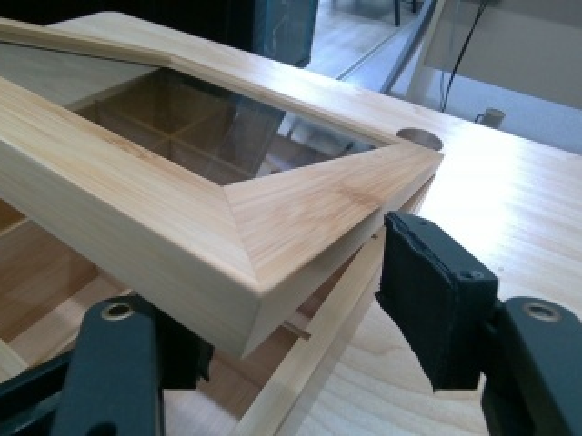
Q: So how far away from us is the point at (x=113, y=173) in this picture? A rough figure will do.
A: 8 cm
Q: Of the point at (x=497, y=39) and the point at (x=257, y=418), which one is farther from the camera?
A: The point at (x=497, y=39)
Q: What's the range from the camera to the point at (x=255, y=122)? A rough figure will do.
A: 27 cm
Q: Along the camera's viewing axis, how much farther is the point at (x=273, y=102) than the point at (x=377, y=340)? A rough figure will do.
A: 4 cm
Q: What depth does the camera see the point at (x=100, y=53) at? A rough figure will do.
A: 25 cm
